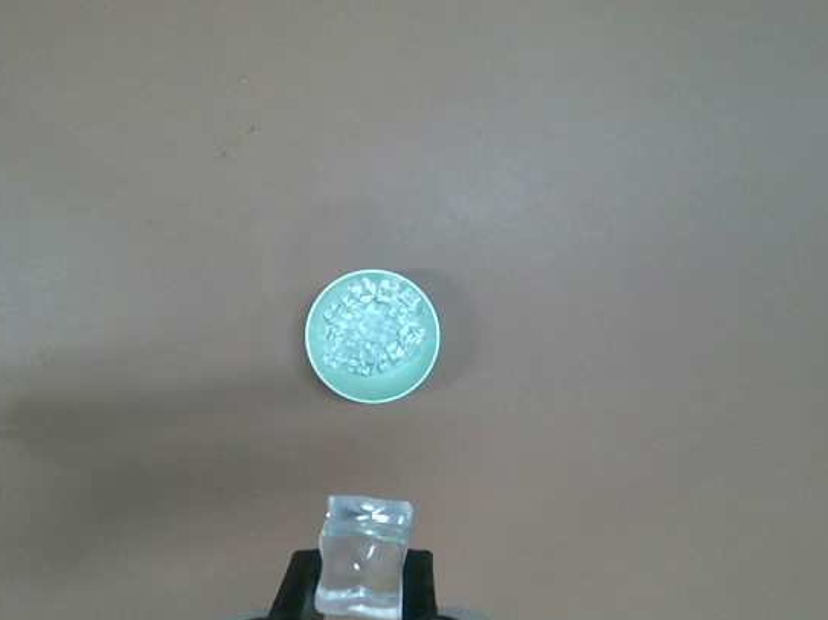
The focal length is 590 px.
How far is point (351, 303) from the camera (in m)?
0.61
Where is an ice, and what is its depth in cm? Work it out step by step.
Position in the image: (363, 541)
Edge pixels: (356, 615), (369, 497)
Apparent span = √((369 − 356)² + (615 − 497)²) = 119 px
Actual span ≈ 3.2 cm
Distance = focal length × actual span ÷ apparent span = 590 × 3.2 ÷ 119 = 15.9 cm
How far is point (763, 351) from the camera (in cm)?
64.0
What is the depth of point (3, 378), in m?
0.65
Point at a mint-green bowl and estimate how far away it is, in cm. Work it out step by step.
Position in the image: (381, 387)
Edge pixels: (305, 336), (439, 336)
Apparent span = 439 − 305 = 134 px
Actual span ≈ 13.6 cm
Distance = focal length × actual span ÷ apparent span = 590 × 13.6 ÷ 134 = 59.9 cm
